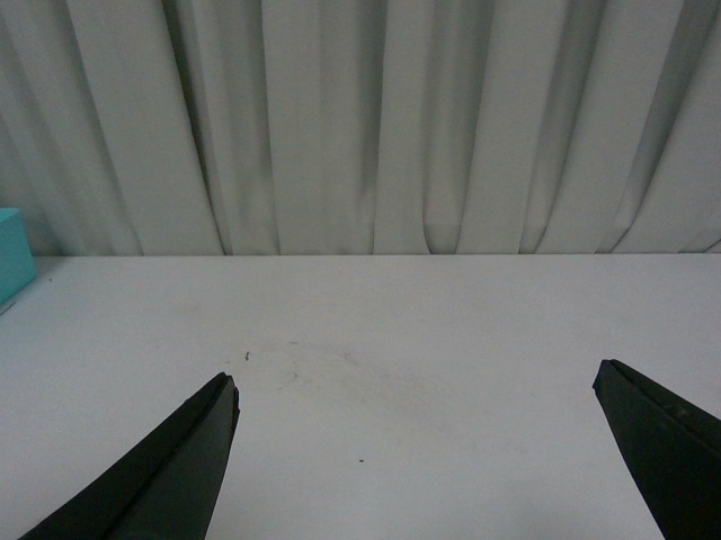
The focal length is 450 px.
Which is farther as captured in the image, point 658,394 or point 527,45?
point 527,45

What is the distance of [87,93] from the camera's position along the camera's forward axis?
0.539m

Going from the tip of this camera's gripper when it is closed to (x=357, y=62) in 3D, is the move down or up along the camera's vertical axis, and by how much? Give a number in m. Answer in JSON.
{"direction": "up", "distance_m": 0.268}

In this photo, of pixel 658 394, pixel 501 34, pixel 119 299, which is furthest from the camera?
pixel 119 299

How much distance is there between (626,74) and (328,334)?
0.460m

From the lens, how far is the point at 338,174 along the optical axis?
58.5 centimetres

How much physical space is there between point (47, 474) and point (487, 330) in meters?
0.464

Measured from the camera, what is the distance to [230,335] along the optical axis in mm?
536

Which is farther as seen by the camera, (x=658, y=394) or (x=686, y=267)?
(x=686, y=267)

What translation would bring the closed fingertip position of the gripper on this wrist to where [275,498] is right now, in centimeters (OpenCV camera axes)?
(-7.6, 15.6, 25.4)

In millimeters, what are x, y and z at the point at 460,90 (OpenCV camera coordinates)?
(121, -226, 544)

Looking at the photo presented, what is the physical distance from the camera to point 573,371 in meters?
0.483

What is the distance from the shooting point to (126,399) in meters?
0.450

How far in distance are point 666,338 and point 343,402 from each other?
1.307 ft

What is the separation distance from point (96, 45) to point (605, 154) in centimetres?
61.7

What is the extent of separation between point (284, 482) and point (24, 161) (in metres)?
0.531

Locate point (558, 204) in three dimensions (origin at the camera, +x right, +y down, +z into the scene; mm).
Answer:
(270, -98, 612)

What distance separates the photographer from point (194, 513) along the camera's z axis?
0.271 ft

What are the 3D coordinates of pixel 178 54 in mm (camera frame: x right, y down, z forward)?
(-214, -260, 522)

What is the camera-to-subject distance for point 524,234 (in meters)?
0.648

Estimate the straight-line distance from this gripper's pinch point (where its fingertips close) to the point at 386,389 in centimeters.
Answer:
37.0

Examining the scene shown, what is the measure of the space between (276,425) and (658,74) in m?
0.570

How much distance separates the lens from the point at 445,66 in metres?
0.523

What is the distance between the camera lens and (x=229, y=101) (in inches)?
21.24

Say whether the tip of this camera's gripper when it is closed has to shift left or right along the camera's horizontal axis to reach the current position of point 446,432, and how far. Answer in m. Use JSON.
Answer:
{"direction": "right", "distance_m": 0.071}

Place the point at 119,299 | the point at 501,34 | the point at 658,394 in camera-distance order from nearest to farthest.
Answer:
1. the point at 658,394
2. the point at 501,34
3. the point at 119,299

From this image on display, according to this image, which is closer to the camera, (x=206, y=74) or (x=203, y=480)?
(x=203, y=480)
